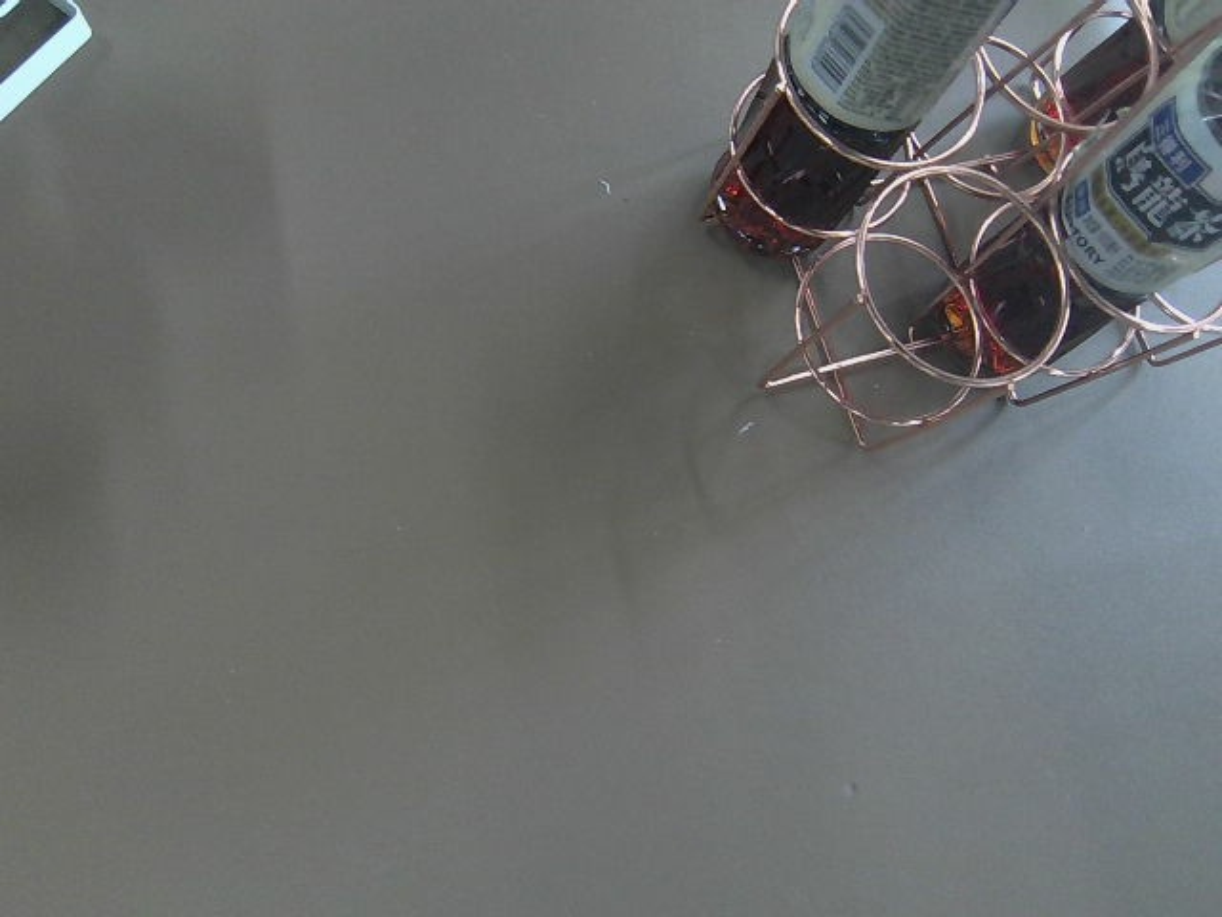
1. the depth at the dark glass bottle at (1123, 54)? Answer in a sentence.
The range from the camera to the dark glass bottle at (1123, 54) is 42.7 cm.
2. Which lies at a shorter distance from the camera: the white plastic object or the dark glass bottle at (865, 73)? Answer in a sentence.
Of the two, the white plastic object and the dark glass bottle at (865, 73), the one nearest the camera is the dark glass bottle.
